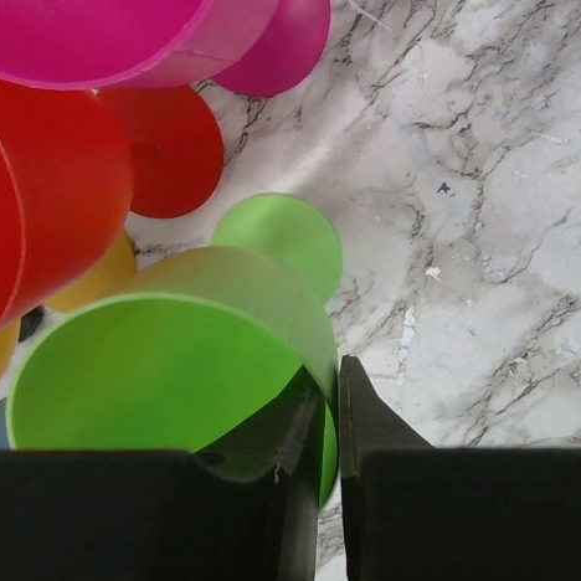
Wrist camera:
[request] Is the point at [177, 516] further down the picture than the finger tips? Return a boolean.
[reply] true
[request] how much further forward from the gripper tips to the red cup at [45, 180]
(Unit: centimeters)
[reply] 1.2 cm
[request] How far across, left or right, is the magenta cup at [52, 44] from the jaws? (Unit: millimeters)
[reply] 67 mm to the left
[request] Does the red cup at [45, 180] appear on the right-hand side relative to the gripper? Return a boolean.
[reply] false
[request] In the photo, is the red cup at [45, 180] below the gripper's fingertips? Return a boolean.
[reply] false
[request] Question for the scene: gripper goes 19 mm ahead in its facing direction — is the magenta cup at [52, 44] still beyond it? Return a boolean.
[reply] true
